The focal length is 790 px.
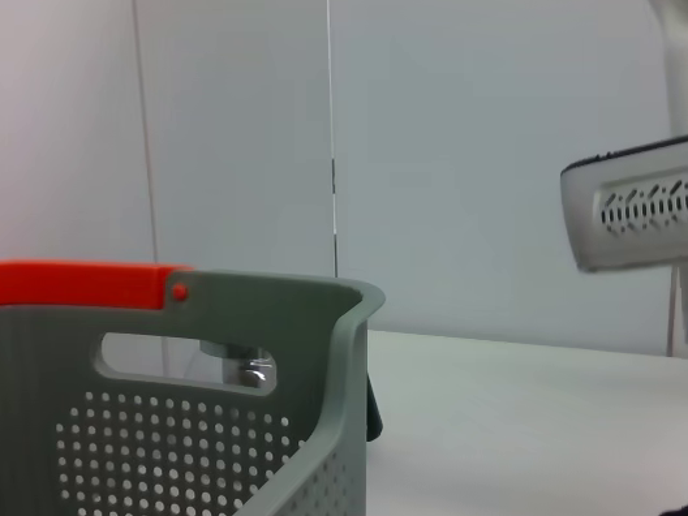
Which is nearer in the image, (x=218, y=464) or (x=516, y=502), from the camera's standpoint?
(x=218, y=464)

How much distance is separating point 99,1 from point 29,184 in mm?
143

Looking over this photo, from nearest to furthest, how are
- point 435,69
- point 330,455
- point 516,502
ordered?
point 330,455
point 516,502
point 435,69

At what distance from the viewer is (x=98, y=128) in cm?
55.8

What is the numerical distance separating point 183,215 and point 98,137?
12.2cm

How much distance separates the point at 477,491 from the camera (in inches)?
22.03

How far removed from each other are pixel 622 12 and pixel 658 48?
0.171 feet

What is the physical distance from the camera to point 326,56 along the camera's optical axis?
0.93m

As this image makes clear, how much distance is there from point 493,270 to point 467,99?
0.643 feet

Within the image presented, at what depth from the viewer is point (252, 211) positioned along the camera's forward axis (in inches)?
30.77

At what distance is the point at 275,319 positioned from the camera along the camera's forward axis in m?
0.39

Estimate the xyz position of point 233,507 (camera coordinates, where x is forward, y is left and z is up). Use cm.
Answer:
(41.9, 5.8, -13.2)

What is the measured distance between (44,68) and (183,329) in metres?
0.21

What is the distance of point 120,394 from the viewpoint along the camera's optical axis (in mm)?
436

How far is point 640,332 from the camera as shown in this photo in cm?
86.6

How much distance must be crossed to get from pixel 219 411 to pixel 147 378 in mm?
48

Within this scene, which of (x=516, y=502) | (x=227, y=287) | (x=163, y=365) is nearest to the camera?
(x=227, y=287)

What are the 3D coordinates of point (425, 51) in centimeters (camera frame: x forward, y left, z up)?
(90.0, -9.1, 23.2)

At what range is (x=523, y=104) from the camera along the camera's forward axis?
86.9 cm

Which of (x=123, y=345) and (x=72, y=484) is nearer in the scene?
(x=72, y=484)

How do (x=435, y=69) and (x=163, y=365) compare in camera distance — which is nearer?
(x=163, y=365)

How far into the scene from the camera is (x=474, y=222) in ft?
3.00

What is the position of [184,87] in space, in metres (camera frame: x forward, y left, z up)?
(0.658, 0.131, 0.140)
